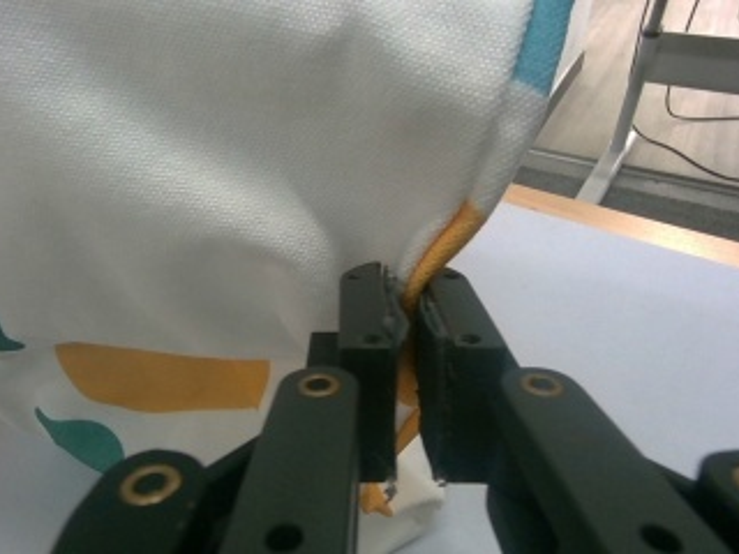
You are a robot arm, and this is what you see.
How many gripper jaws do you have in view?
Two
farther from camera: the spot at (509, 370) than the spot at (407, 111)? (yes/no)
no
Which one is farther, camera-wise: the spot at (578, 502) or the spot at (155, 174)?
spot at (155, 174)
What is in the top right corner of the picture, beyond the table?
A grey metal furniture frame
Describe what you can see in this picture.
A dark gripper is pinching the edge of a white fabric item with orange, teal and blue patterns above a white table, with a metal frame and cables on the floor behind.
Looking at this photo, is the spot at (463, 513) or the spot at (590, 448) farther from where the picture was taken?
spot at (463, 513)
